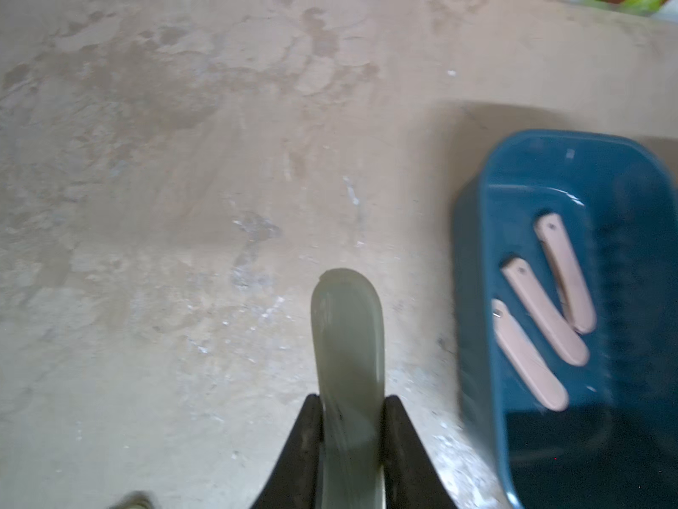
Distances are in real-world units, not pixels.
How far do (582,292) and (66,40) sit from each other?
18.34 inches

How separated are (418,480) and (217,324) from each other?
0.19 meters

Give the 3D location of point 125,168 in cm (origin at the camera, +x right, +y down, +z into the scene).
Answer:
(-16.3, -6.2, 22.5)

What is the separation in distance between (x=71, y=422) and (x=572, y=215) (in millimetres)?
424

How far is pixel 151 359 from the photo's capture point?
21.0cm

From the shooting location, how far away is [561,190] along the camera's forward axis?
254mm

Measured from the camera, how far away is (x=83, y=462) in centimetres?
19.8

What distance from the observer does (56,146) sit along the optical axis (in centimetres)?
22.1

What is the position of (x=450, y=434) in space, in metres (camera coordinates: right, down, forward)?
(0.090, 0.135, 0.225)

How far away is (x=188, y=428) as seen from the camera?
0.678 ft

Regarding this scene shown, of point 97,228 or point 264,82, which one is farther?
point 264,82

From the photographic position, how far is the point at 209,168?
0.760 feet

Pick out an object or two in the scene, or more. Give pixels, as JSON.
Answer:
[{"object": "grey-green knife", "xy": [348, 334]}, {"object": "bin", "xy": [472, 286]}]

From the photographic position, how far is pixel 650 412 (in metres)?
0.21

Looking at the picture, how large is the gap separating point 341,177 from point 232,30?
153mm

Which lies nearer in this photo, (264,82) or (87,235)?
(87,235)

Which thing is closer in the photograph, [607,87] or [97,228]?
[97,228]

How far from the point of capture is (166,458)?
0.20 metres
